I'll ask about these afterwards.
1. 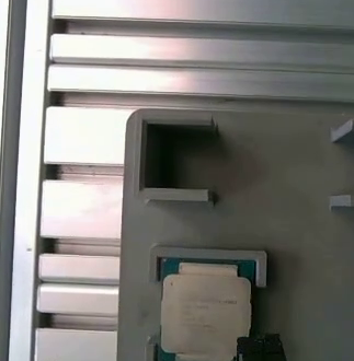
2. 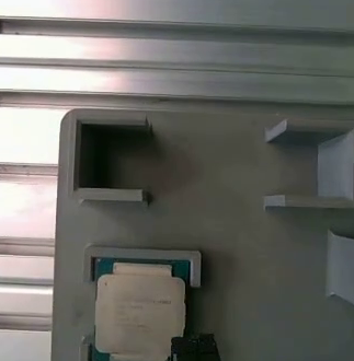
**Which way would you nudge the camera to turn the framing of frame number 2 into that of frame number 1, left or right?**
left

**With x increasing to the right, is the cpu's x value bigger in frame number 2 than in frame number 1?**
no

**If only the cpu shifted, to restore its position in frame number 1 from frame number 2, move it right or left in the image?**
right

